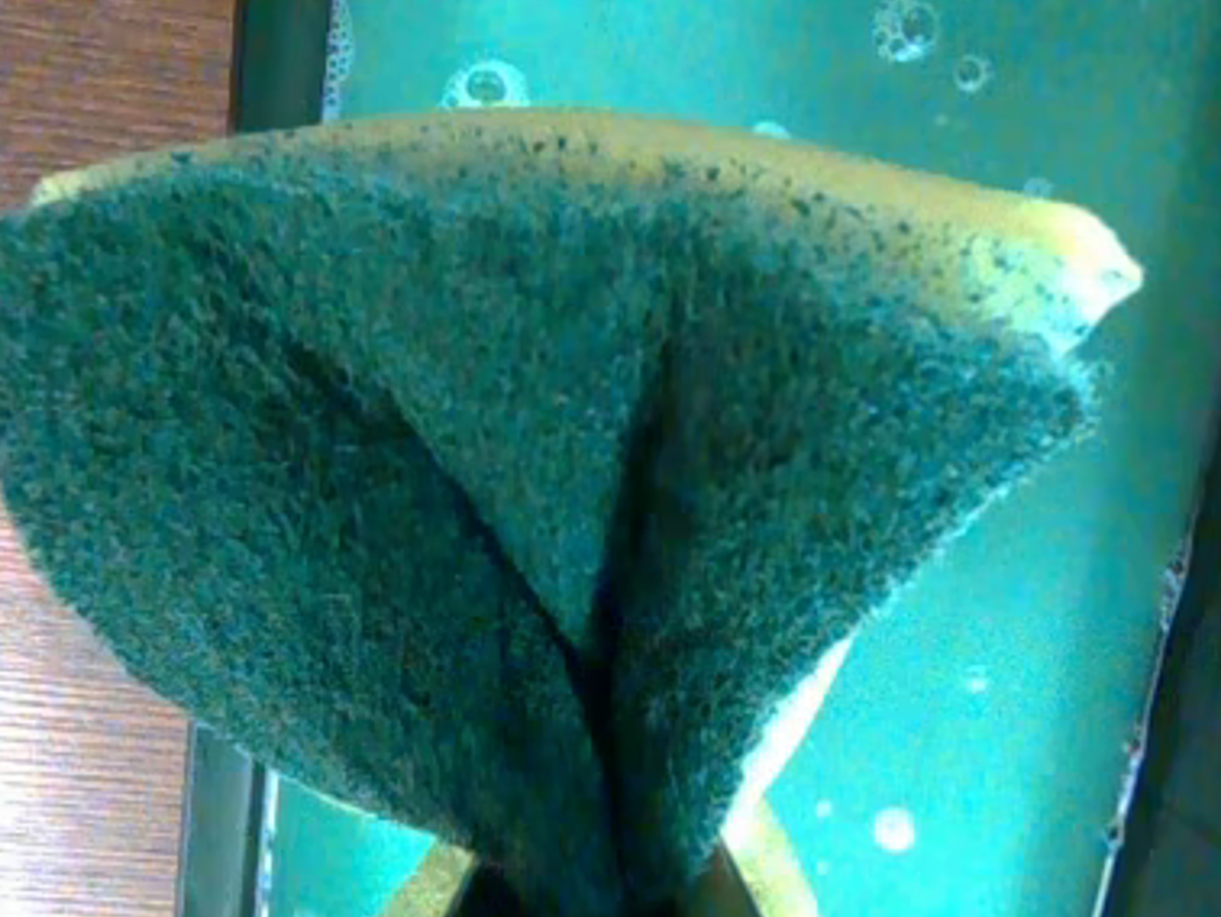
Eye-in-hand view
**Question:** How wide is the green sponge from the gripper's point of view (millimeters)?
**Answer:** Approximately 49 millimeters.

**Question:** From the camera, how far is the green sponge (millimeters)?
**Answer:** I'd estimate 67 millimeters.

